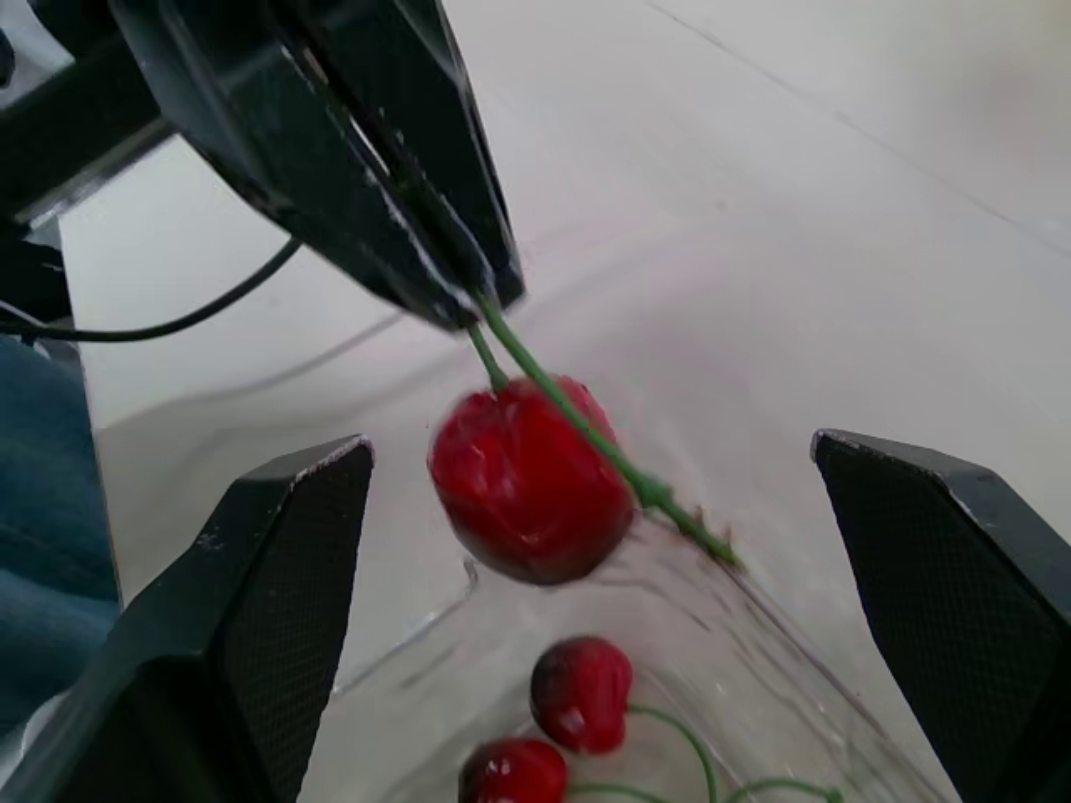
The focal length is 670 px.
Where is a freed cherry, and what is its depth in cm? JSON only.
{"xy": [507, 770], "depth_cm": 18.0}
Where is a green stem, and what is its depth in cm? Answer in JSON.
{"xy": [675, 723], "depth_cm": 19.4}
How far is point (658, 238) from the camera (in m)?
0.301
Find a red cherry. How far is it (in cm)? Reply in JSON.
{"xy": [538, 502], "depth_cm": 8.8}
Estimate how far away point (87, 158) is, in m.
0.109
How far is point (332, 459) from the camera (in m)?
0.082
